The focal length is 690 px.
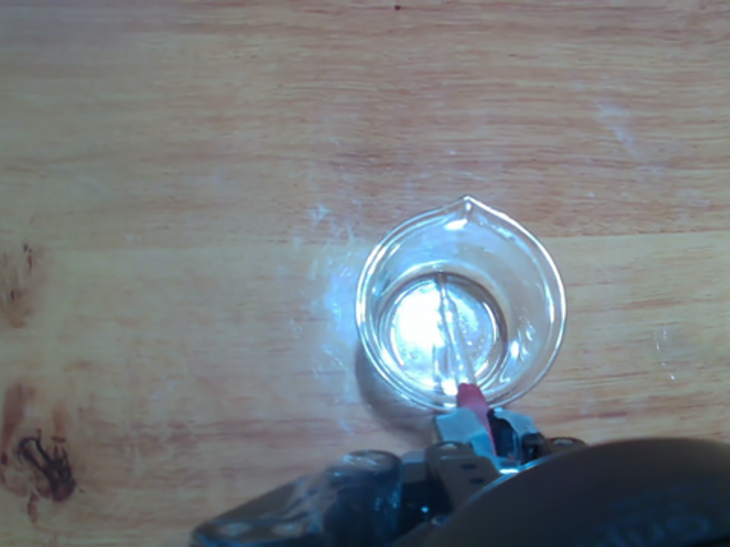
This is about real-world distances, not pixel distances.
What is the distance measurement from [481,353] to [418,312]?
0.034 meters

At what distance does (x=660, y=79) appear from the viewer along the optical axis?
13.48 inches

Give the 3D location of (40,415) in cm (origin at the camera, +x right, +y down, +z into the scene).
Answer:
(-15.0, 6.6, 31.9)

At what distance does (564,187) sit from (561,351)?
7.9cm

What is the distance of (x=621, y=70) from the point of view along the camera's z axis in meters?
0.344

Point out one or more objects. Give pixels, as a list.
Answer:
- thin transparent dropper (452, 338)
- small clear cup (461, 309)

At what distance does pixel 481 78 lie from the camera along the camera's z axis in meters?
0.346

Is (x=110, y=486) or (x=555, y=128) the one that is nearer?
(x=110, y=486)

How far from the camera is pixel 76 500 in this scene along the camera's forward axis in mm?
311

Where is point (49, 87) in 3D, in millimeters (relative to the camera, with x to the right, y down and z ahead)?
(-160, -95, 351)

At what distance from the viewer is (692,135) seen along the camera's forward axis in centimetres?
33.6

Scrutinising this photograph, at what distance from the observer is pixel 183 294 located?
0.328m

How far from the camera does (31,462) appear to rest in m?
0.315

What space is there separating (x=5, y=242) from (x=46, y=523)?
0.439 ft

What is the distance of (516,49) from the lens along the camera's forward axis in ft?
1.142

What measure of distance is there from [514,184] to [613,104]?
6.4 cm

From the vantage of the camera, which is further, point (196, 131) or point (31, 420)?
point (196, 131)
